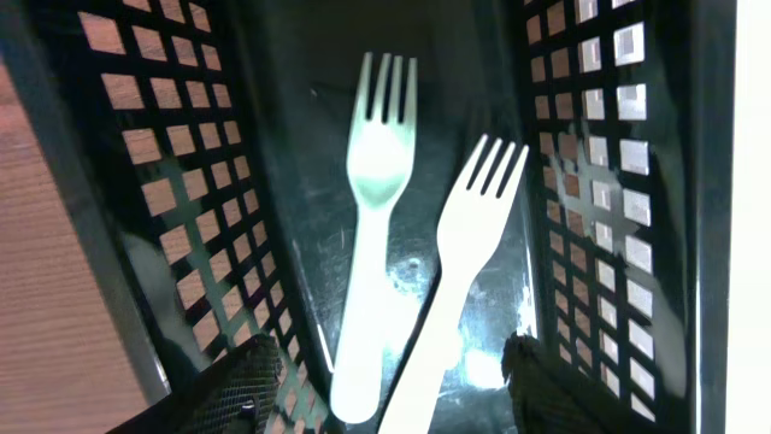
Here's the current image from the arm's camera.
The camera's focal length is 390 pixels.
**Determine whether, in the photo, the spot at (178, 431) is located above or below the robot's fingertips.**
below

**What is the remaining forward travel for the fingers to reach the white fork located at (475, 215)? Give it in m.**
0.072 meters

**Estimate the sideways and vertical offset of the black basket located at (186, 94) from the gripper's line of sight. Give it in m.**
0.058 meters to the left, 0.055 meters up

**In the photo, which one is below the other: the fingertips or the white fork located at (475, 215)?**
the fingertips

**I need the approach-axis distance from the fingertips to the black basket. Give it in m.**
0.046 meters

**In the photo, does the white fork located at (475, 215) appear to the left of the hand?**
nope

